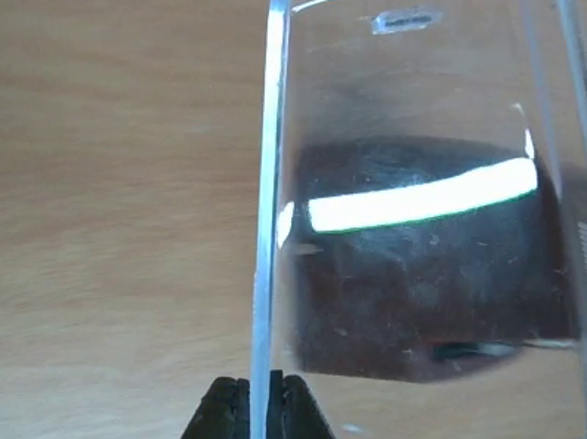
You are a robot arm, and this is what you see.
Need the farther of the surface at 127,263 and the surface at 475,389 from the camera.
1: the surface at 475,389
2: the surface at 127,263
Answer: 1
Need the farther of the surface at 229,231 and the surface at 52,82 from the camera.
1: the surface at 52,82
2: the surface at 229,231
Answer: 2
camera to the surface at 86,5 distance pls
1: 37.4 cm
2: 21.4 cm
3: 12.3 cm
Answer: 2
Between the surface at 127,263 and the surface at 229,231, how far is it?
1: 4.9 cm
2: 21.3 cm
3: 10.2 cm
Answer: 1
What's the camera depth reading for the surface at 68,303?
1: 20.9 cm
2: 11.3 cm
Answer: 1
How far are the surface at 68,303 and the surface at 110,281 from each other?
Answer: 1.7 cm
